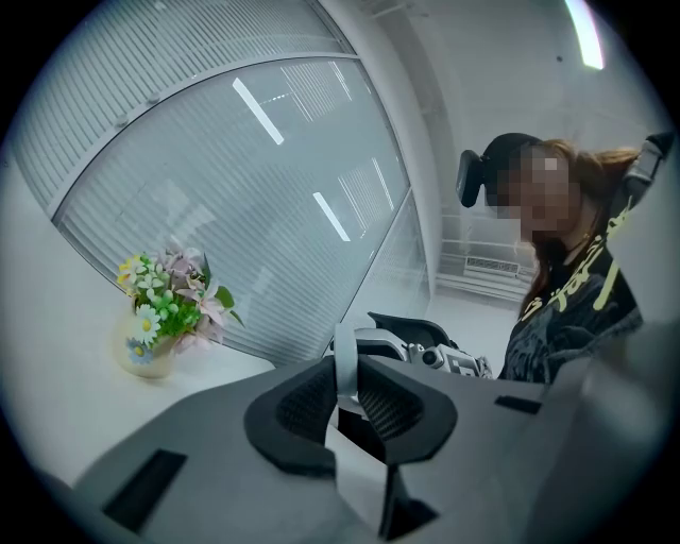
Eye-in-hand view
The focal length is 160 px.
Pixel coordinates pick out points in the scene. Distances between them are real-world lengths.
Input: How distant is the point at <471, 271> from the point at <362, 197>? Use a full sentence.
Output: The estimated distance from the point at <471, 271> to the point at <362, 197> is 225.4 cm.
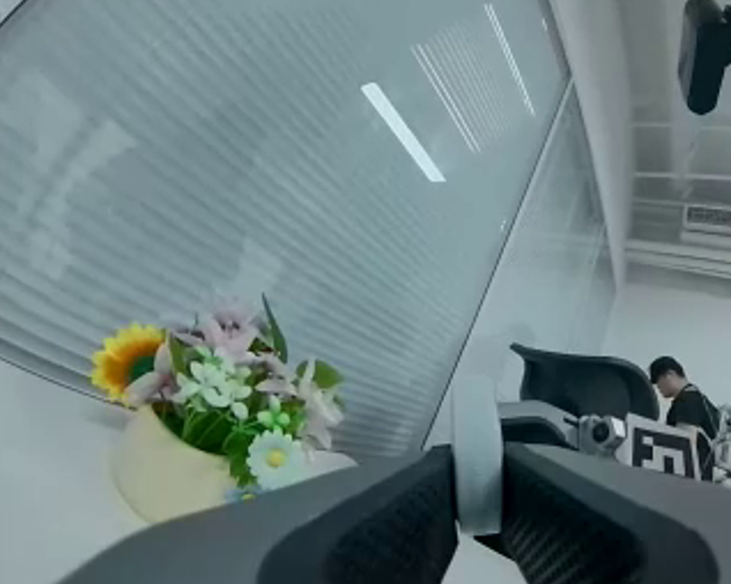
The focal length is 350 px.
Input: How distant is the point at <686, 341> from the point at <168, 72>? Use a full sentence.
Output: The estimated distance from the point at <686, 341> to the point at <168, 72> is 308.1 cm.
